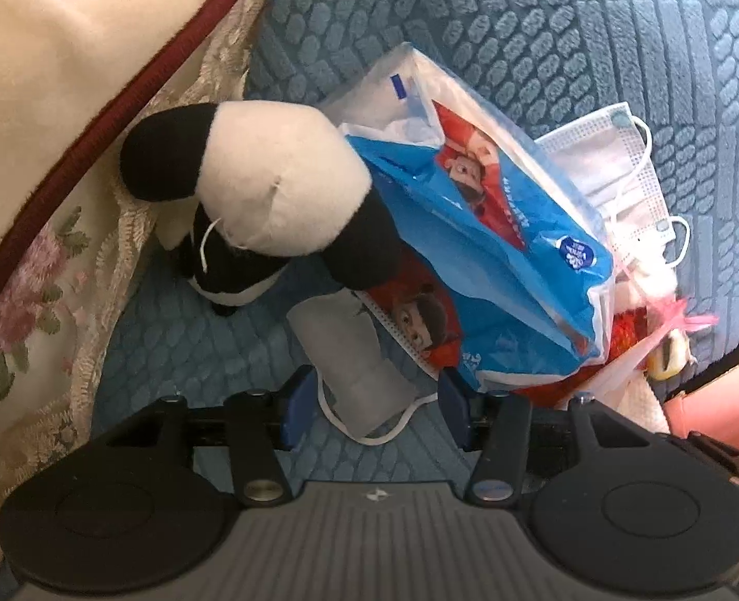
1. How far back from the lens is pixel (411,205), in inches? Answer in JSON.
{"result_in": 5.3}
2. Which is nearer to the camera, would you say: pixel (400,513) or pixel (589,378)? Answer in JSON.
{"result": "pixel (400,513)"}
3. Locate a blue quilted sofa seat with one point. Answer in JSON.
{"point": [183, 333]}
